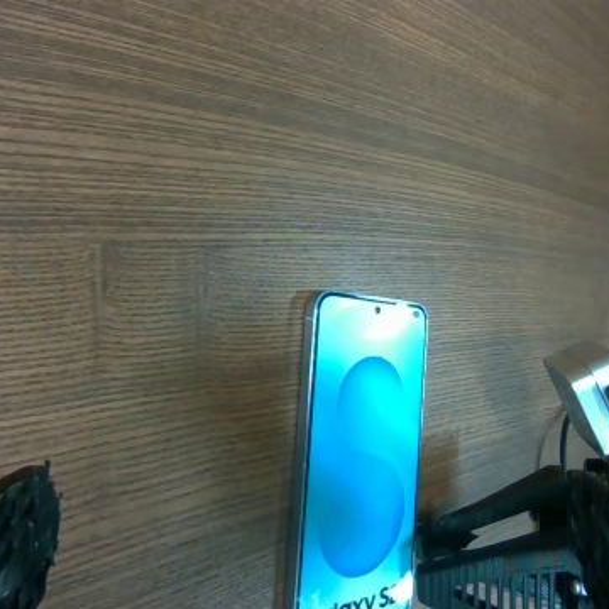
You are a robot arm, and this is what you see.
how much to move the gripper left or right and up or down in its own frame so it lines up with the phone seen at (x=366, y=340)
right: 1.9 centimeters; down: 4.7 centimeters

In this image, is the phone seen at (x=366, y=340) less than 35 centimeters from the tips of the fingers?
yes

